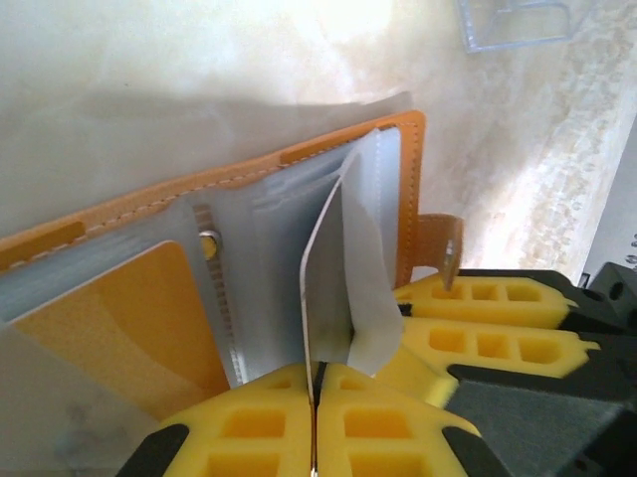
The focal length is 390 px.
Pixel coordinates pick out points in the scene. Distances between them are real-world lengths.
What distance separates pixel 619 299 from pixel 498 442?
0.069 meters

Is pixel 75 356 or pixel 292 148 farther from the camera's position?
pixel 292 148

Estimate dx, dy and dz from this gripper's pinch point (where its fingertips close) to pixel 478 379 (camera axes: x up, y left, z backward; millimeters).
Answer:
(0, -41, -3)

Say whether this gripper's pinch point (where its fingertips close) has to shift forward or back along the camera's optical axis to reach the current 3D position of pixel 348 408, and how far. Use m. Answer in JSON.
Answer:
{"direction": "back", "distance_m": 0.024}

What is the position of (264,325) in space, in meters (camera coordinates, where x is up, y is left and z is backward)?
(-0.021, 0.012, -0.099)

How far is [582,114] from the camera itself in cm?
27.9

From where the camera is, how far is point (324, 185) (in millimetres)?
100

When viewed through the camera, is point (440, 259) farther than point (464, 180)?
No

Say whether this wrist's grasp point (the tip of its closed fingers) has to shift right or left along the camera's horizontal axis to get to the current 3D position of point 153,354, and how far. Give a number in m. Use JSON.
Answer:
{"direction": "left", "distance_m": 0.031}

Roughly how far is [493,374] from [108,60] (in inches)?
4.20

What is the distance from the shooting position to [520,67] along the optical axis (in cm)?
17.7

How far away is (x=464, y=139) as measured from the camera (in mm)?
161

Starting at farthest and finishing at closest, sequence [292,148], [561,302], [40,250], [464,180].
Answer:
[464,180] → [561,302] → [292,148] → [40,250]

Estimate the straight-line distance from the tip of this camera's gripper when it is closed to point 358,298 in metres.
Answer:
0.031

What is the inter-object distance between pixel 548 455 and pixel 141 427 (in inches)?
3.79

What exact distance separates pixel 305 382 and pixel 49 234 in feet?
0.175

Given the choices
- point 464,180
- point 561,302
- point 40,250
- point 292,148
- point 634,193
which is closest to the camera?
point 40,250

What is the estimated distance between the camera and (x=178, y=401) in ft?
0.268

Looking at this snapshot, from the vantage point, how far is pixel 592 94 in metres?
0.282

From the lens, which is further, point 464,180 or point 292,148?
point 464,180

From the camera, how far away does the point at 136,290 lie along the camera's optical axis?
6.8 centimetres

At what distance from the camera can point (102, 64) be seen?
0.063 m

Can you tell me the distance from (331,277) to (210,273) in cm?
3.4

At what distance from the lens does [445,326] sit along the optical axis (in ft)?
0.384

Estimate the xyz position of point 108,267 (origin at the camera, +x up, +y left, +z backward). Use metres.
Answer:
(-0.005, 0.035, -0.068)

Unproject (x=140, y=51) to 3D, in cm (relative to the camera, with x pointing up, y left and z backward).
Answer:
(3.3, 2.9, -6.6)

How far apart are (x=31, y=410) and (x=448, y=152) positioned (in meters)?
0.149
